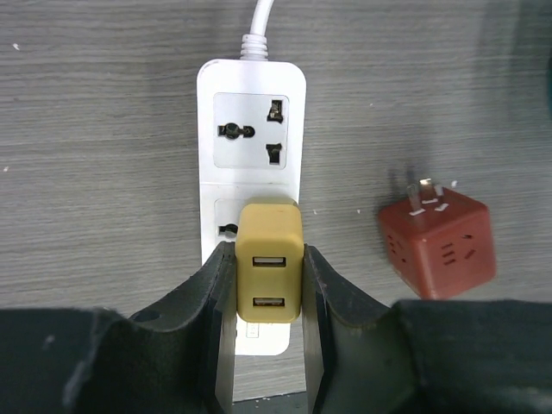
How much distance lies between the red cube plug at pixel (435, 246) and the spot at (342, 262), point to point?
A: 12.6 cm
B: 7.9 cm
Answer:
B
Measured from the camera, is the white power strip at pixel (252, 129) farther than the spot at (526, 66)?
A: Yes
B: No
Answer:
B
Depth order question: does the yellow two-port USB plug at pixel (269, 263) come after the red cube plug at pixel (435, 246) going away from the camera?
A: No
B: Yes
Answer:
A
